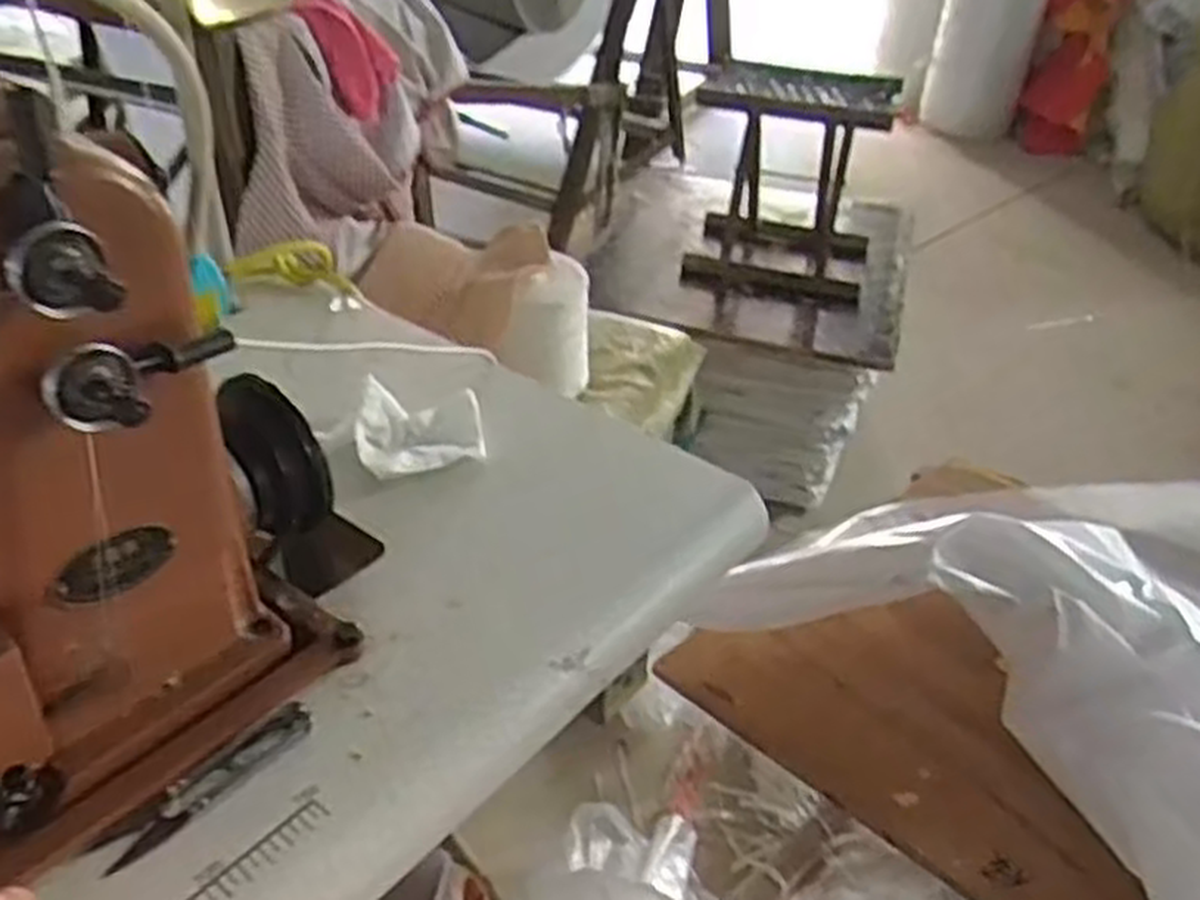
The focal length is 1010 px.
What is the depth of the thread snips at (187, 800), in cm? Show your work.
Opposite edges: (104, 872), (312, 721)
Real size ≈ 11.5 cm
Size in pixels = √((312 − 104)² + (872 − 721)²) = 257 px
Distance = focal length × real size ÷ size in pixels = 1010 × 11.5 ÷ 257 = 45.2 cm
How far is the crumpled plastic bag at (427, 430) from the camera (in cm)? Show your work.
Opposite edges: (353, 428), (483, 428)
Real size ≈ 8.7 cm
Size in pixels = 483 − 353 = 130 px
Distance = focal length × real size ÷ size in pixels = 1010 × 8.7 ÷ 130 = 67.6 cm
